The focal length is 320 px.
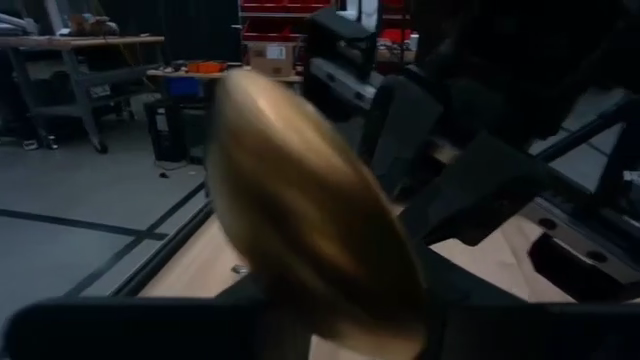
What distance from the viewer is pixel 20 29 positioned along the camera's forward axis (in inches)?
115.87

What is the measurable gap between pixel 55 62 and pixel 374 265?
13.744ft

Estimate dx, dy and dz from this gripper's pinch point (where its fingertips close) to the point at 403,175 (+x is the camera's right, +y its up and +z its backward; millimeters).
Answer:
(22, 22, -20)

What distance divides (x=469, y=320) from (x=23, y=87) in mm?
4108

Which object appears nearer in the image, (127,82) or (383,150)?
(383,150)

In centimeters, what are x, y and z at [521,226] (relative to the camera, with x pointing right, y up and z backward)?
(37.0, -8.1, -59.7)

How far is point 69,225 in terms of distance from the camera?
2.05 metres

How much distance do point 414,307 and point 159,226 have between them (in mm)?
2278

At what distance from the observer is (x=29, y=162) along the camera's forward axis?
9.445ft

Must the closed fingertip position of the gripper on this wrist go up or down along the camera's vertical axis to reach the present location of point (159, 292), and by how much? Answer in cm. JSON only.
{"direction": "down", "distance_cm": 13.0}

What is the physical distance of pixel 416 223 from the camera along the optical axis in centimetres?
11.9

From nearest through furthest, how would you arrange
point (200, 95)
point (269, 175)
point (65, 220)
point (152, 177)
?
point (269, 175) → point (65, 220) → point (152, 177) → point (200, 95)

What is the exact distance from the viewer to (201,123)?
2.79 m

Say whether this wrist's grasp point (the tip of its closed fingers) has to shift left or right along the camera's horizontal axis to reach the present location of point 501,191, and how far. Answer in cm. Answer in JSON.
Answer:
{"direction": "right", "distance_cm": 5.8}

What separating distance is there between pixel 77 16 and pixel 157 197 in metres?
2.31

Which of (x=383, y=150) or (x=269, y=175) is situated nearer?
(x=269, y=175)

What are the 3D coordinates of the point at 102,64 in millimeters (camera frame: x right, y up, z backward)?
(-2269, 1224, -3310)

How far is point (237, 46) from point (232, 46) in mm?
57

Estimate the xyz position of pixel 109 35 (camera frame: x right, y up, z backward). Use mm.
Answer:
(-2232, 1548, -3363)

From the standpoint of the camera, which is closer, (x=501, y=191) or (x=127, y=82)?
(x=501, y=191)

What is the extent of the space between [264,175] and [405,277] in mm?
33

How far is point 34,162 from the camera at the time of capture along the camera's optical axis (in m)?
2.88

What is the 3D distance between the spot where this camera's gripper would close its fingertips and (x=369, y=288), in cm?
4.8

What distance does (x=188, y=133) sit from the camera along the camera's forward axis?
9.364 feet

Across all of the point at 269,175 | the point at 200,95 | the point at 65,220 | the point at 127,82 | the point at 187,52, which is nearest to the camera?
the point at 269,175

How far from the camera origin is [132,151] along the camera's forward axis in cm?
319.1

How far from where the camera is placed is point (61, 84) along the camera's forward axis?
3.09 m
